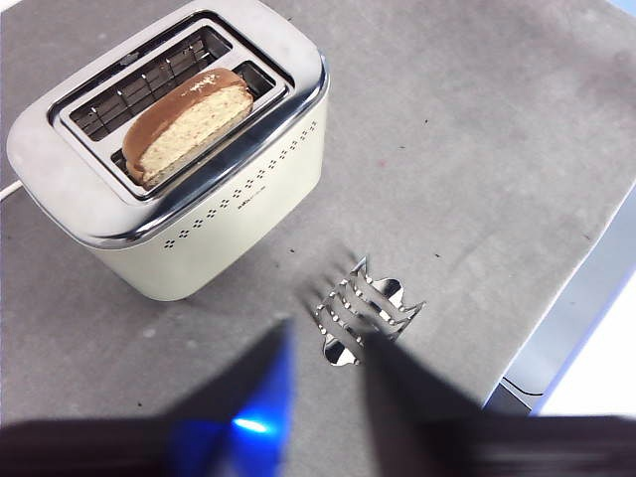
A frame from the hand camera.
**Question:** If the camera had to face the toaster squarely, which way would it rotate, right or left?
A. left B. right
**Answer:** A

**Question:** Which side edge, left or right, would the toaster leave the frame through if it took the shortest horizontal path out?
A. right B. left
**Answer:** B

